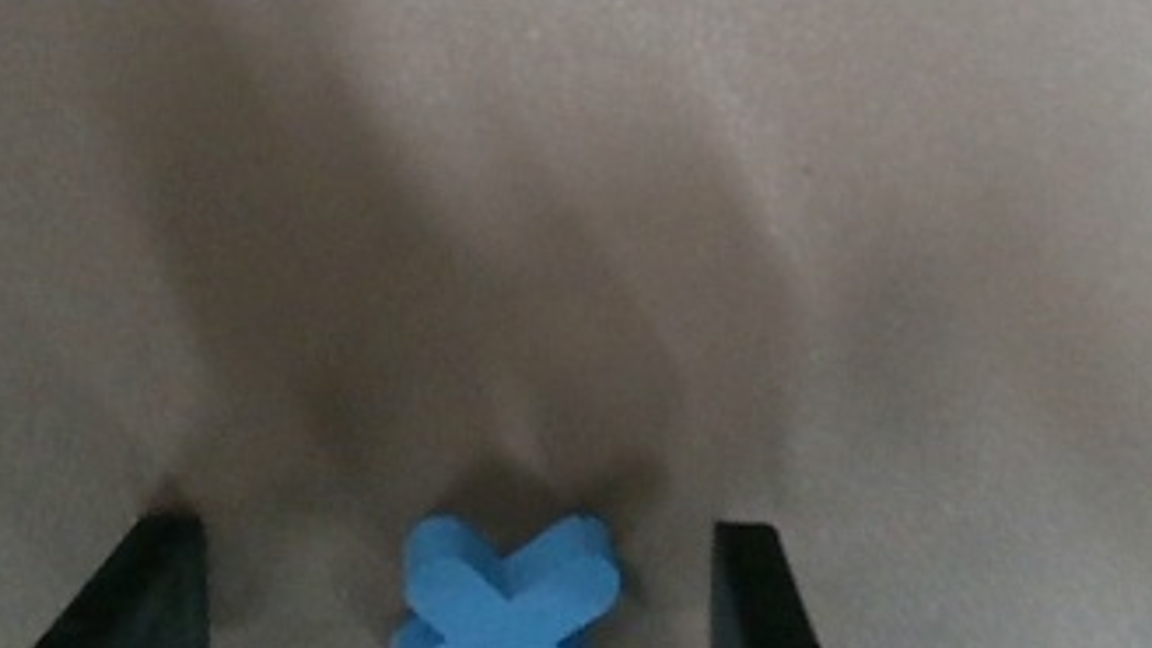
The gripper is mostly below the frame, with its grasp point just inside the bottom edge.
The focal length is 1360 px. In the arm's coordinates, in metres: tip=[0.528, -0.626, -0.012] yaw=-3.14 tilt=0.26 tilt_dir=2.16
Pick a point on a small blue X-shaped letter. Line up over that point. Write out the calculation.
Small blue X-shaped letter: pixel (505, 621)
Going straight down, the gripper lands at: (454, 636)
Error right in the image ~ 0.005 m
Error up in the image ~ 0.010 m
Image right, in the arm's axes = (cos(yaw), sin(yaw)) = (cos(-3.14), sin(-3.14)) = (-1.000, -0.002)
Image up, in the arm's axes = (-sin(yaw), cos(yaw)) = (0.002, -1.000)
Move = error right * image right + error up * image up = 0.005 * (-1.000, -0.002) + 0.010 * (0.002, -1.000) = (-0.005, -0.010) m
Goal = tip + move = (0.528, -0.626) + (-0.005, -0.010) = (0.523, -0.636) m
Length of the move = sqrt((-0.005)**2 + (-0.010)**2) = 0.011 m
Already lined up (within 0.02 m)? 0.011 < 0.02, so yes
